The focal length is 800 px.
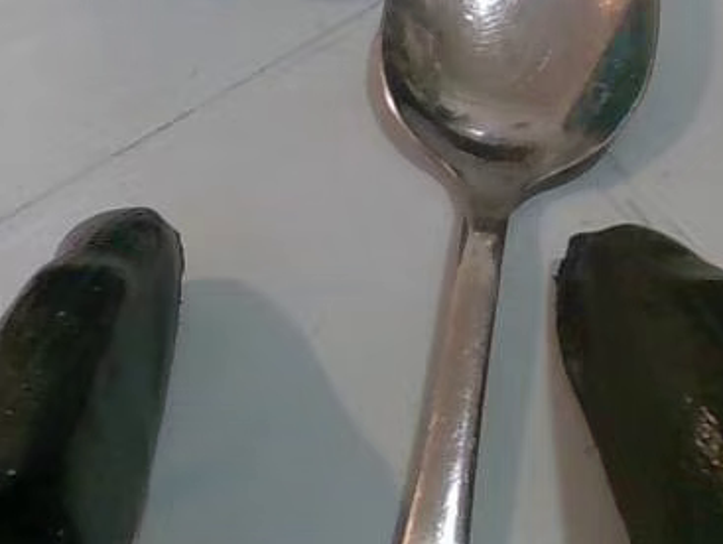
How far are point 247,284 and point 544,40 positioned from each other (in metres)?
0.06

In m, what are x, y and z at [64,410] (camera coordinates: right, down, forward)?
(-0.024, 0.011, 0.064)

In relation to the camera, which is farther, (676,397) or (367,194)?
(367,194)

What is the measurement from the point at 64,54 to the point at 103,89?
0.50 inches

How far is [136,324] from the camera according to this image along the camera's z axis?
3.21 inches

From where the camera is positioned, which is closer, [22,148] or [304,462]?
[304,462]

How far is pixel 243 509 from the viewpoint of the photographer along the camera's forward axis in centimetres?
9.4

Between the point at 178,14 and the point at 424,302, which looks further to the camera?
the point at 178,14

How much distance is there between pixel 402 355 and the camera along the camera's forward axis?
104 millimetres

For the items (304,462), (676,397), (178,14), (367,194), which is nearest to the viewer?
(676,397)

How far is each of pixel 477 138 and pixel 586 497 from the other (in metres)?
0.05

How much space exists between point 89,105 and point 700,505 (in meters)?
0.10

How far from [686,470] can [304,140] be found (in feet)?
0.24

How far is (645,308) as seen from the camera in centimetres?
8.4

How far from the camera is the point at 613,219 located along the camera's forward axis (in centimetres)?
11.5

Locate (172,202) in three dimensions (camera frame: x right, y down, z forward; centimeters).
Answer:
(-2.8, -1.0, 11.7)

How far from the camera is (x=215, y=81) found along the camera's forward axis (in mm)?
130

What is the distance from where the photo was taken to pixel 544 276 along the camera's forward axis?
0.11 meters

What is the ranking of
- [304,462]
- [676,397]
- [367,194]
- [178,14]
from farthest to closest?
[178,14]
[367,194]
[304,462]
[676,397]

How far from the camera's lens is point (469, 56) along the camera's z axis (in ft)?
0.39

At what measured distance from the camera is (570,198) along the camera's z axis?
0.384 ft

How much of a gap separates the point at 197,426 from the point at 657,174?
0.243 ft

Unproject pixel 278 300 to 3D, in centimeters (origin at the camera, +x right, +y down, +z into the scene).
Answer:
(-1.1, 0.4, 10.7)
